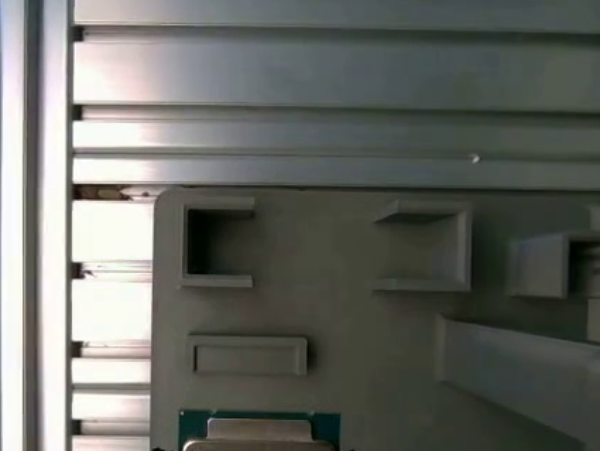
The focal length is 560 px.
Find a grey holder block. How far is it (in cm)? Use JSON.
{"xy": [431, 229], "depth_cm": 27.0}
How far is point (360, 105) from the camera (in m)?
0.280
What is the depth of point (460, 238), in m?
0.238
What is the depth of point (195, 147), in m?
0.282
